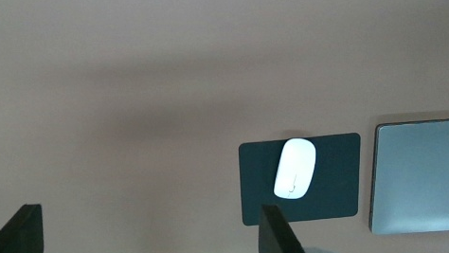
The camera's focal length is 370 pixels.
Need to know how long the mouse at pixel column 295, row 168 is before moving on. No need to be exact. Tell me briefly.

That's around 11 centimeters.

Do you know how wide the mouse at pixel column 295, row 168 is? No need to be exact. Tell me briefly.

That'd be about 6 centimeters.

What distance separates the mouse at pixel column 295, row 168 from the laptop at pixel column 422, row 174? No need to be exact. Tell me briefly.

Looks like 23 centimeters.

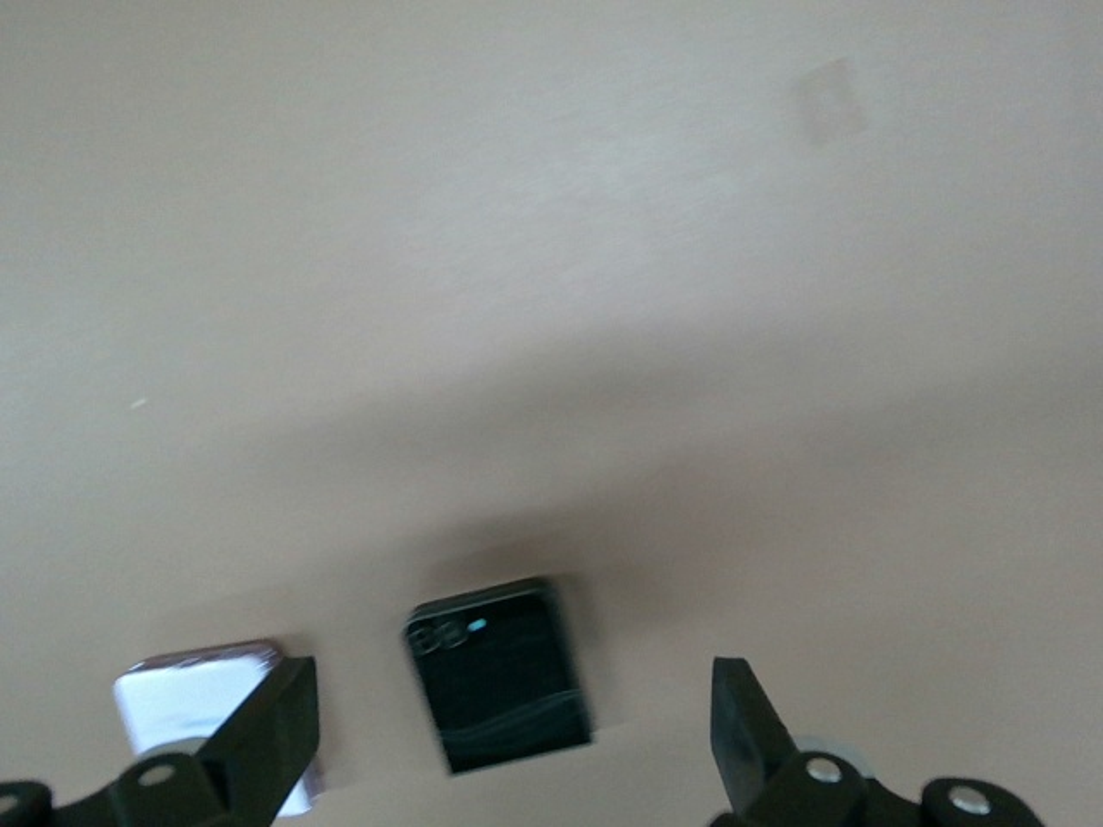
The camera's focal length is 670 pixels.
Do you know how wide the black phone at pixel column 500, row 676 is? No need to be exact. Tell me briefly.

That'd be about 7 centimeters.

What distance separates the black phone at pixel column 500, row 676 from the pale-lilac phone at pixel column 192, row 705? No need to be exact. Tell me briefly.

Looks like 14 centimeters.

